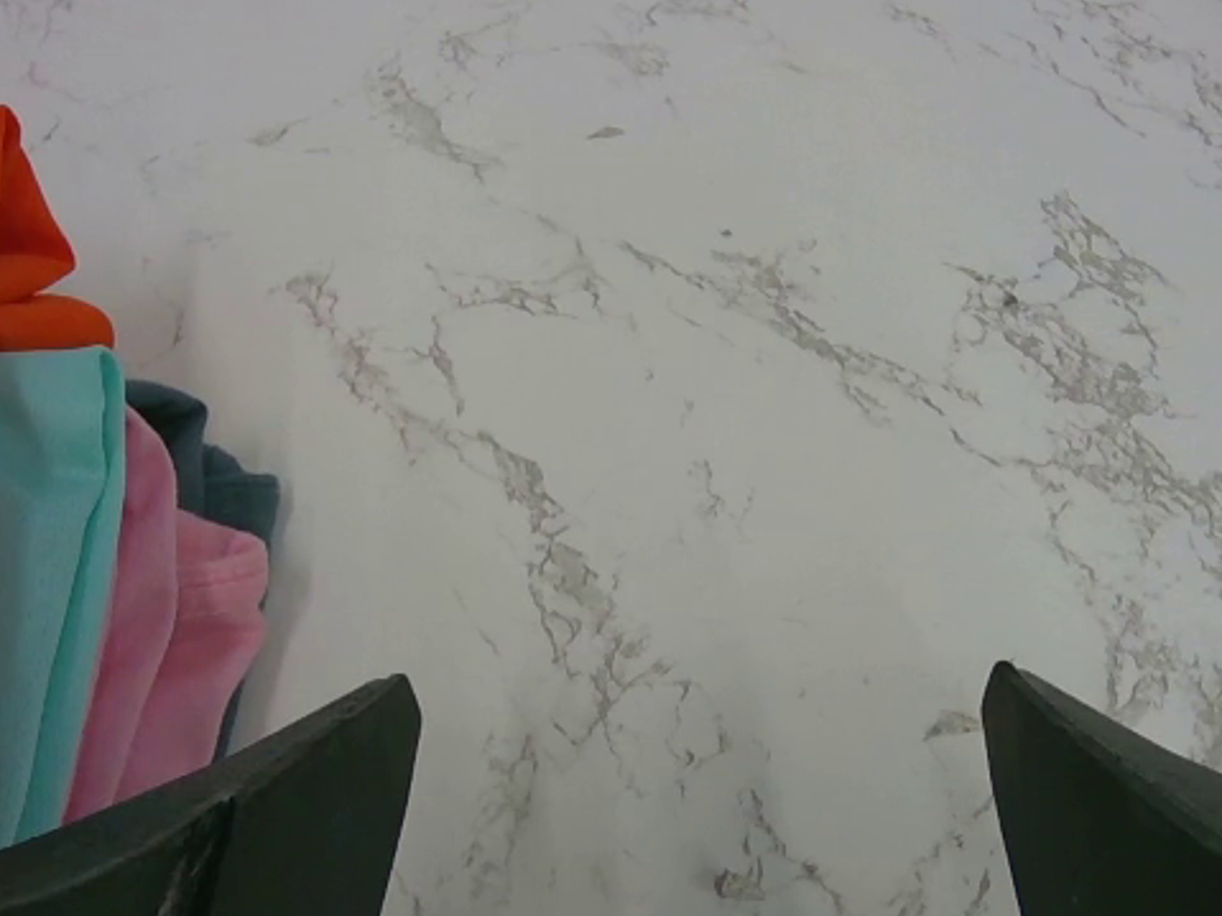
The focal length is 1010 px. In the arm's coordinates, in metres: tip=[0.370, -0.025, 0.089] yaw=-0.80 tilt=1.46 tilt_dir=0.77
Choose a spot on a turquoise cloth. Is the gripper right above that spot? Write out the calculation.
Turquoise cloth: pixel (44, 468)
Where the gripper would land: (698, 858)
Offset right in the image ~ -0.117 m
Offset up in the image ~ 0.047 m
Image right, in the arm's axes = (cos(yaw), sin(yaw)) = (cos(-0.80), sin(-0.80)) = (0.697, -0.717)
Image up, in the arm's axes = (-sin(yaw), cos(yaw)) = (0.717, 0.697)
Move = offset right * image right + offset up * image up = -0.117 * (0.697, -0.717) + 0.047 * (0.717, 0.697) = (-0.048, 0.117) m
New position = tip + move = (0.370, -0.025) + (-0.048, 0.117) = (0.322, 0.092) m
Length of the move = sqrt((-0.048)**2 + 0.117**2) = 0.126 m
Lined up (within 0.02 m)? 0.126 >= 0.02, so no
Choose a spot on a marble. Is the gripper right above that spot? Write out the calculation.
Marble: pixel (736, 353)
Where the gripper would land: (698, 858)
Offset right in the image ~ 0.010 m
Offset up in the image ~ 0.144 m
Image right, in the arm's axes = (cos(yaw), sin(yaw)) = (cos(-0.80), sin(-0.80)) = (0.697, -0.717)
Image up, in the arm's axes = (-sin(yaw), cos(yaw)) = (0.717, 0.697)
Move = offset right * image right + offset up * image up = 0.010 * (0.697, -0.717) + 0.144 * (0.717, 0.697) = (0.110, 0.093) m
New position = tip + move = (0.370, -0.025) + (0.110, 0.093) = (0.480, 0.068) m
Length of the move = sqrt(0.110**2 + 0.093**2) = 0.144 m
Lined up (within 0.02 m)? 0.144 >= 0.02, so no
